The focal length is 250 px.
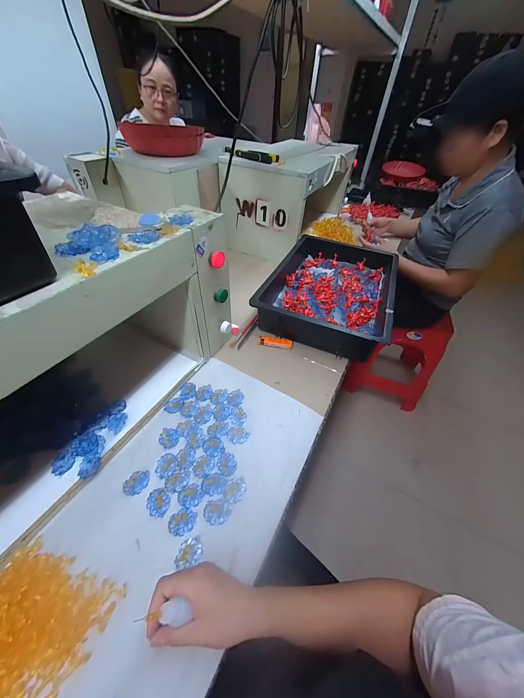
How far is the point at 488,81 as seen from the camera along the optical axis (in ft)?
1.894

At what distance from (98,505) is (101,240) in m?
0.363

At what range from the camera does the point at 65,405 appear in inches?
17.43

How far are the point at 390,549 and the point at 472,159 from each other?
4.188 ft

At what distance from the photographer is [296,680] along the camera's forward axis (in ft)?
0.855

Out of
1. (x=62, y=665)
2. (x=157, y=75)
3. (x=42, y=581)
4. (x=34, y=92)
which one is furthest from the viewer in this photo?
(x=34, y=92)

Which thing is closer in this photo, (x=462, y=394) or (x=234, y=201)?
(x=234, y=201)

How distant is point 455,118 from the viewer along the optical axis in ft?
2.193

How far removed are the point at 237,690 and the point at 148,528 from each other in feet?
0.625

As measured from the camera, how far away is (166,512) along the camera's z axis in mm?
358

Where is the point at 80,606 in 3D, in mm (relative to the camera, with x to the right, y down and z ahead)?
(-210, 298, 288)

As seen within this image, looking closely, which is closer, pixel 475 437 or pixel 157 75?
pixel 157 75

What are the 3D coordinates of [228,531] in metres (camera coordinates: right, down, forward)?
(-0.047, 0.255, 0.349)

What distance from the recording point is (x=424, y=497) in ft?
3.556

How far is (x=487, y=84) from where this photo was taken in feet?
1.904

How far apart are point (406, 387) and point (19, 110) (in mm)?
2321

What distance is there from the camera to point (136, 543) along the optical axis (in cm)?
33.4

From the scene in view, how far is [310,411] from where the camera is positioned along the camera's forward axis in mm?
477

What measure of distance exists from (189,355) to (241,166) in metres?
0.602

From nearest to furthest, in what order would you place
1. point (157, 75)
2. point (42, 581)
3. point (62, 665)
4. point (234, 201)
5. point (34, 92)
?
1. point (62, 665)
2. point (42, 581)
3. point (234, 201)
4. point (157, 75)
5. point (34, 92)

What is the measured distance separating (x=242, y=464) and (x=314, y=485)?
0.779m

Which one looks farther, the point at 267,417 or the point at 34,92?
the point at 34,92

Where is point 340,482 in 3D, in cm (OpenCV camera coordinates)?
(32.2, 54.9, 102.3)
